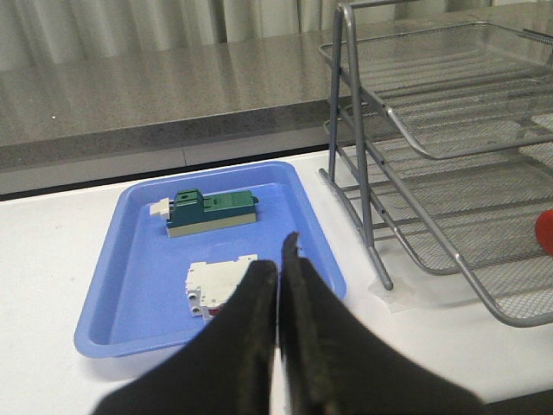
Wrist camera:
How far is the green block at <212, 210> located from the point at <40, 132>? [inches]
Straight line: 14.2 in.
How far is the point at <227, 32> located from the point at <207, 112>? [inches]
Straight line: 21.8 in.
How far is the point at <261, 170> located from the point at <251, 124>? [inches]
Straight line: 3.9 in.
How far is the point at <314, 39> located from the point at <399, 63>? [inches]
Straight line: 22.3 in.
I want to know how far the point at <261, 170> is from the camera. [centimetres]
The depth is 66.6 cm.
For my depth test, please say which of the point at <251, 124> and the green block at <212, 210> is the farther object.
That's the point at <251, 124>.
